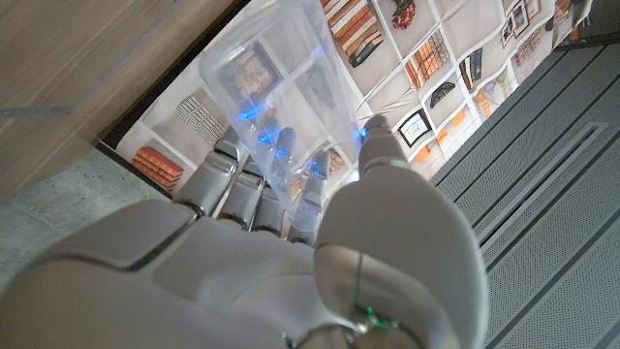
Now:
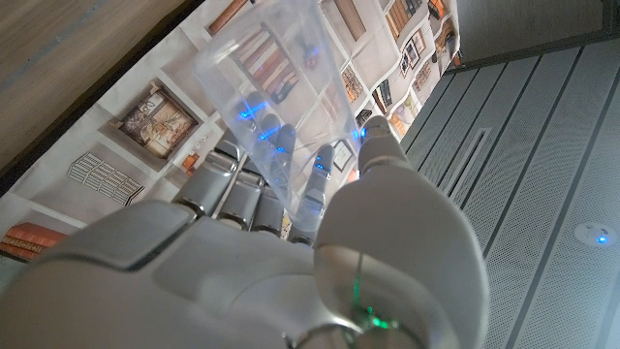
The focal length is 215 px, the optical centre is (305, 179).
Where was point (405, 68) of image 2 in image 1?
[507, 36]
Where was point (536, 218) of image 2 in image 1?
out of view
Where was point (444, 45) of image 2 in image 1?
[567, 8]
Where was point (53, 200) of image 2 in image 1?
[166, 132]
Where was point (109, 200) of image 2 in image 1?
[203, 140]
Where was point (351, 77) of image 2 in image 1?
[438, 42]
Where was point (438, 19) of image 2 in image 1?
out of view
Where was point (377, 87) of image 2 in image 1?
[466, 58]
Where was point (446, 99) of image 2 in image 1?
[546, 83]
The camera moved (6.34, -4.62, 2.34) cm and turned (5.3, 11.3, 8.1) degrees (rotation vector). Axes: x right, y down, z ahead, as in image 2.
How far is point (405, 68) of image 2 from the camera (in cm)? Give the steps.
In image 1: (507, 36)
Lens distortion: small, but non-square pixels can throw off triangulation
Depth by eye ≈ 93.1 cm
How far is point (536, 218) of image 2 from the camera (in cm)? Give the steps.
In image 1: out of view, so can't triangulate
Depth by eye ≈ 108.2 cm
